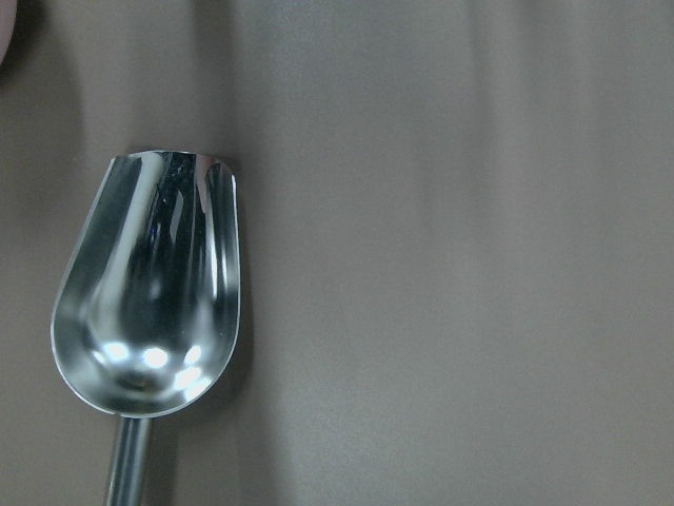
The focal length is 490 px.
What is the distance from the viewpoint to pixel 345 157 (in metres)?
0.293

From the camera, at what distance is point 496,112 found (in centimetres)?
29.4

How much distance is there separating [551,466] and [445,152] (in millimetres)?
206

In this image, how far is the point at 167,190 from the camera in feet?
0.886

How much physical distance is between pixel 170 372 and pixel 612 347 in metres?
0.264

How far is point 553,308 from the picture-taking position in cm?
30.0

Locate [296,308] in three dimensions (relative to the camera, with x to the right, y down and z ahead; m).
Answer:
(-0.025, 0.035, 0.296)

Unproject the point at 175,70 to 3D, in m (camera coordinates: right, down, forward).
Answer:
(-0.096, -0.107, 0.288)

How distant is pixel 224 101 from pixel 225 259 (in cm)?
9.5

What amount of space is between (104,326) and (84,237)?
0.165ft

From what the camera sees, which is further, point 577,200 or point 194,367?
point 577,200

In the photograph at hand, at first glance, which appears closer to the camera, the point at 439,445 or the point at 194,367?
the point at 194,367

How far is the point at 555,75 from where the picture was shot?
0.294m

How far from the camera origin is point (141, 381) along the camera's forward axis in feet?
0.841

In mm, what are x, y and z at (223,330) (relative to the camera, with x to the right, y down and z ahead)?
(-64, 44, 271)

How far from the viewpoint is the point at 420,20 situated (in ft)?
0.953

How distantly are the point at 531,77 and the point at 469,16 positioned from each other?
0.171 feet

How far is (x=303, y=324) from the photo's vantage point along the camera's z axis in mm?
297

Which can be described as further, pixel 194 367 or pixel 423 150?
pixel 423 150

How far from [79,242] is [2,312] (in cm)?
7.8

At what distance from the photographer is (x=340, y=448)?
0.300m
